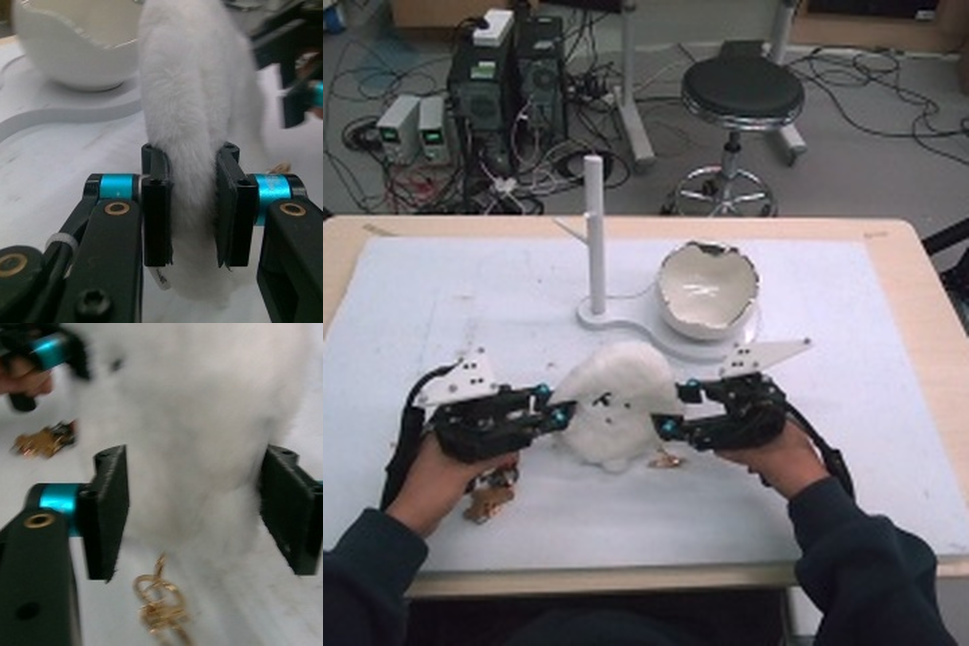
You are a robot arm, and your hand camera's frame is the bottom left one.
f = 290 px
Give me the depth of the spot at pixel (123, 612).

It's 0.15 meters away.

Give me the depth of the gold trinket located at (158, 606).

It's 0.15 meters away.

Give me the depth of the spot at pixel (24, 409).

It's 0.29 meters away.

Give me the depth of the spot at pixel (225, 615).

It's 0.14 meters away.

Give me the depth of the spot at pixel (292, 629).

It's 0.13 meters away.

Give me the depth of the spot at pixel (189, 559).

It's 0.16 meters away.

